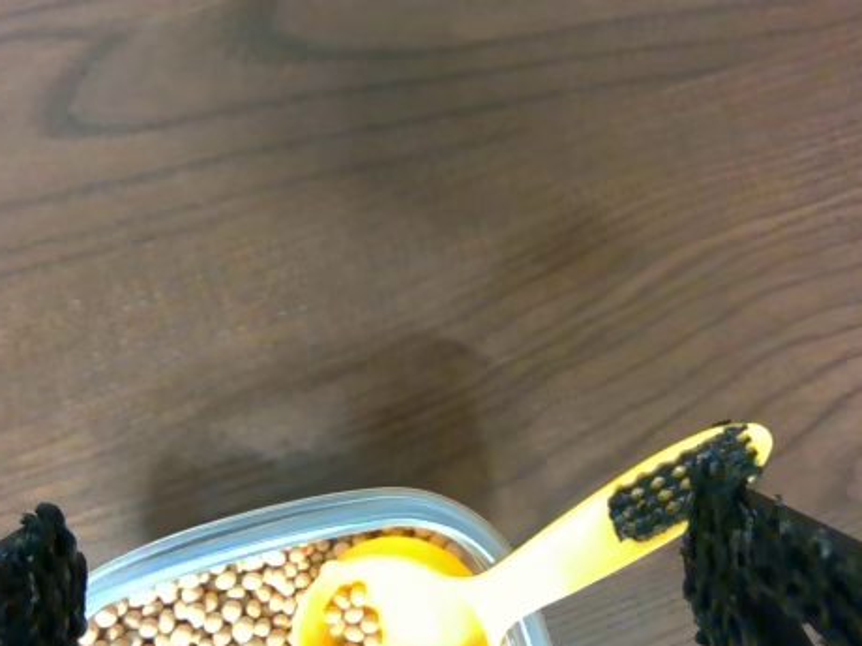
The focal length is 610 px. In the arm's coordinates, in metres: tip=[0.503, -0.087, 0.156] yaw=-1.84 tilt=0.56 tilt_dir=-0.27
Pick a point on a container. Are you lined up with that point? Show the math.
Container: at (332, 515)
Where the gripper would land: (363, 488)
Gap right in the image ≈ -0.009 m
Gap up in the image ≈ -0.008 m
Image right, in the arm's axes = (cos(yaw), sin(yaw)) = (cos(-1.84), sin(-1.84)) = (-0.266, -0.964)
Image up, in the arm's axes = (-sin(yaw), cos(yaw)) = (0.964, -0.266)
Move = gap right × image right + gap up × image up = -0.009 × (-0.266, -0.964) + (-0.008) × (0.964, -0.266) = (-0.005, 0.011) m
New position = tip + move = (0.503, -0.087) + (-0.005, 0.011) = (0.498, -0.076) m
Length of the move = √((-0.005)² + 0.011²) = 0.012 m
Lined up (within 0.02 m)? 0.012 < 0.02, so yes
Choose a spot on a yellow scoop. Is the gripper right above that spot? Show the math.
Yellow scoop: at (448, 609)
Where the gripper would land: (363, 488)
Gap right in the image ≈ 0.025 m
Gap up in the image ≈ -0.035 m
Image right, in the arm's axes = (cos(yaw), sin(yaw)) = (cos(-1.84), sin(-1.84)) = (-0.266, -0.964)
Image up, in the arm's axes = (-sin(yaw), cos(yaw)) = (0.964, -0.266)
Move = gap right × image right + gap up × image up = 0.025 × (-0.266, -0.964) + (-0.035) × (0.964, -0.266) = (-0.040, -0.015) m
New position = tip + move = (0.503, -0.087) + (-0.040, -0.015) = (0.463, -0.102) m
Length of the move = √((-0.040)² + (-0.015)²) = 0.043 m
Lined up (within 0.02 m)? 0.043 ≥ 0.02, so no
